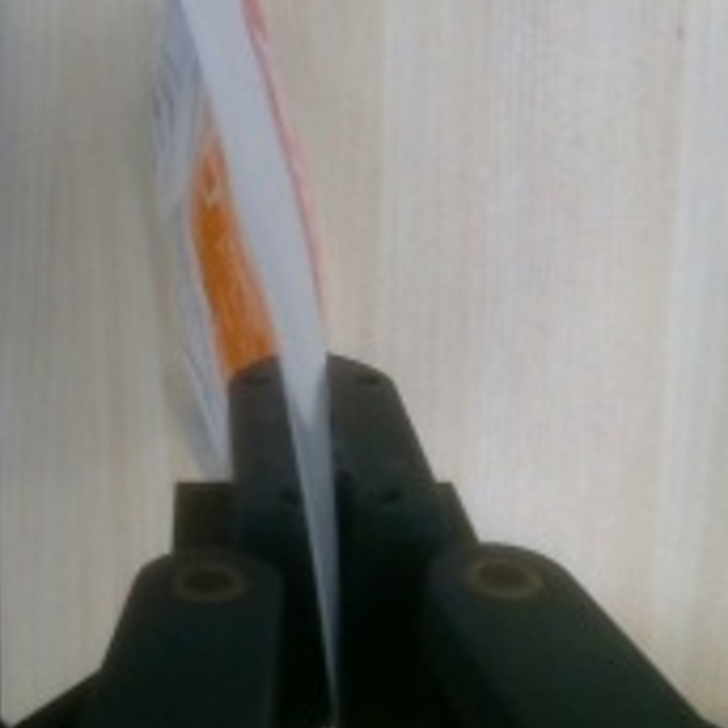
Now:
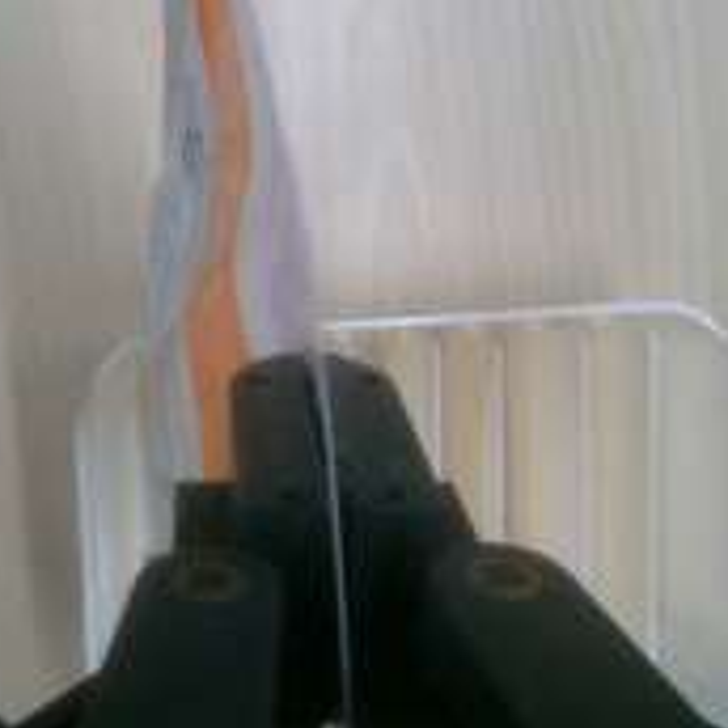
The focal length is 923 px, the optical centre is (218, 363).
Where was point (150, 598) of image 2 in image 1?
on the gripper
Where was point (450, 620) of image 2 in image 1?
on the gripper
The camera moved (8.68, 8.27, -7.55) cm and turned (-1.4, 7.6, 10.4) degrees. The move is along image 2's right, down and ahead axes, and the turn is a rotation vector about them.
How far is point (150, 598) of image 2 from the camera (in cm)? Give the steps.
In image 1: it moves with the camera, so can't triangulate
Depth by eye: about 7.0 cm
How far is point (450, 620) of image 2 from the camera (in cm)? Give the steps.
In image 1: it moves with the camera, so can't triangulate
Depth by eye: about 6.8 cm
